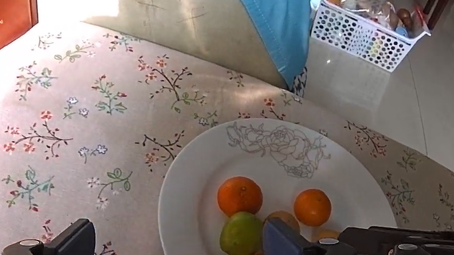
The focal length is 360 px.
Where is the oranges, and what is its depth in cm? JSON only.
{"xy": [239, 196], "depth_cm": 25.0}
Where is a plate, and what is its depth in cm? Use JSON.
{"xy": [194, 191], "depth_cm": 26.9}
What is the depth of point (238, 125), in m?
0.315
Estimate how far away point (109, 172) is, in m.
0.281
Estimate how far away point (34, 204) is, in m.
0.253
